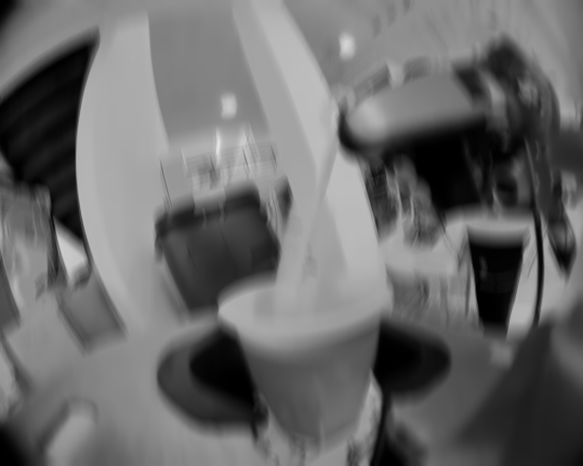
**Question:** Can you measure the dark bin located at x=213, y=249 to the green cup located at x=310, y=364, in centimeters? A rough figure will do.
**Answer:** approximately 71 cm

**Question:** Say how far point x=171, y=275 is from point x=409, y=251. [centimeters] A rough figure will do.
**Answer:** approximately 110 cm

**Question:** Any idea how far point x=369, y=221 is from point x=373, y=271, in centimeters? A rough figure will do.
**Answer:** approximately 22 cm

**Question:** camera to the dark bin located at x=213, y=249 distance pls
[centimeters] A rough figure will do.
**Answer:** approximately 67 cm

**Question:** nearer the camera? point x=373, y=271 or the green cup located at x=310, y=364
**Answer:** the green cup located at x=310, y=364

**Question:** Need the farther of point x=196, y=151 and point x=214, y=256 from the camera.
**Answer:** point x=196, y=151

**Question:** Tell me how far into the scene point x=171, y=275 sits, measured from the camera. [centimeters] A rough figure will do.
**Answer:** approximately 64 cm

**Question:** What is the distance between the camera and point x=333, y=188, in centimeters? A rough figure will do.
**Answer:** approximately 55 cm

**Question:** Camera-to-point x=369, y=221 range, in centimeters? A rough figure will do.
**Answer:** approximately 63 cm

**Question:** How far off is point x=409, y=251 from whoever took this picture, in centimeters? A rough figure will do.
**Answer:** approximately 66 cm

